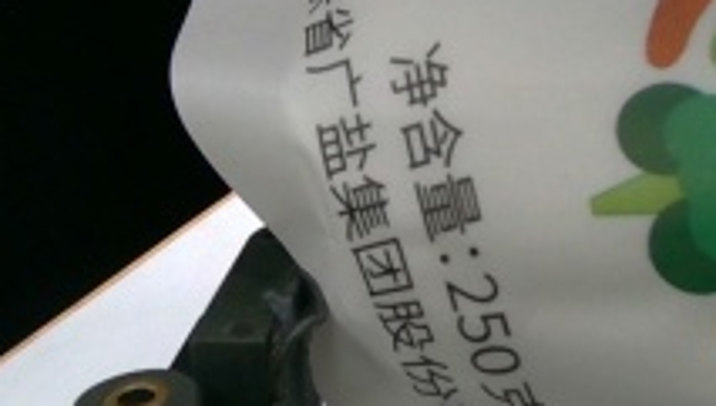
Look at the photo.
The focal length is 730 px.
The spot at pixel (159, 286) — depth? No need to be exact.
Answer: approximately 0.41 m
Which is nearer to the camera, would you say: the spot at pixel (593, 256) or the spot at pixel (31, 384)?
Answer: the spot at pixel (593, 256)
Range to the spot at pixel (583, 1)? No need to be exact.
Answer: approximately 0.06 m
